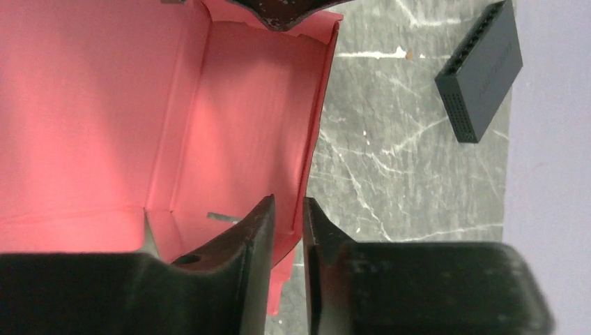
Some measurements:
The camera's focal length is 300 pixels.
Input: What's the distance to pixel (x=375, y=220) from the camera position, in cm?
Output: 30.9 cm.
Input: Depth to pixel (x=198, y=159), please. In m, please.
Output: 0.184 m.
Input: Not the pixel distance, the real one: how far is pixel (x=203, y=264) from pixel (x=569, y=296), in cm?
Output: 62.4 cm.
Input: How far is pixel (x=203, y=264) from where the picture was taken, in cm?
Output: 6.8 cm.
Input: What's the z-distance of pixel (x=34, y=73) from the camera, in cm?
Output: 12.6 cm.
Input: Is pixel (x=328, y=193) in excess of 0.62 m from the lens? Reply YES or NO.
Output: NO.
